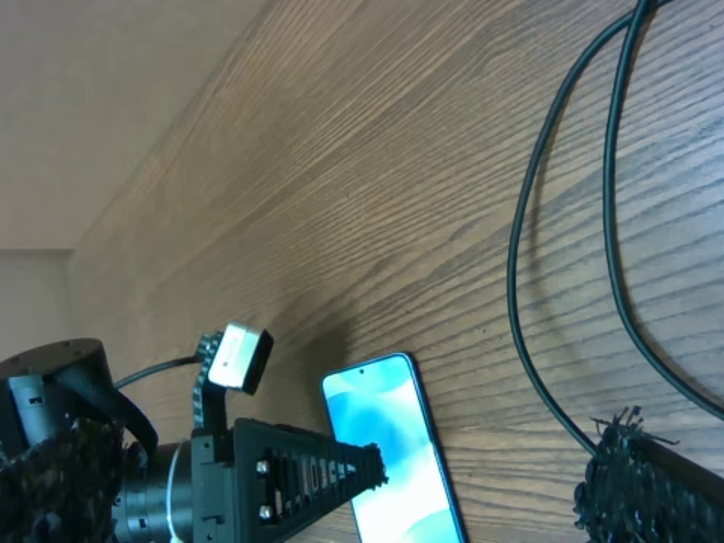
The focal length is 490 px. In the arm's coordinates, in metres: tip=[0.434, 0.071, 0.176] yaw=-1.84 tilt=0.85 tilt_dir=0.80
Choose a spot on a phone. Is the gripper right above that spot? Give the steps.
Phone: at (406, 512)
Going straight down, the gripper lands at: (642, 330)
Error right in the picture ≈ -0.136 m
Error up in the picture ≈ -0.141 m
Picture right, in the arm's axes = (cos(yaw), sin(yaw)) = (cos(-1.84), sin(-1.84)) = (-0.266, -0.964)
Picture up, in the arm's axes = (-sin(yaw), cos(yaw)) = (0.964, -0.266)
Move = error right × picture right + error up × picture up = -0.136 × (-0.266, -0.964) + (-0.141) × (0.964, -0.266) = (-0.100, 0.169) m
Goal = tip + move = (0.434, 0.071) + (-0.100, 0.169) = (0.334, 0.240) m
Distance to move = √((-0.100)² + 0.169²) = 0.196 m
Lined up (within 0.02 m)? 0.196 ≥ 0.02, so no
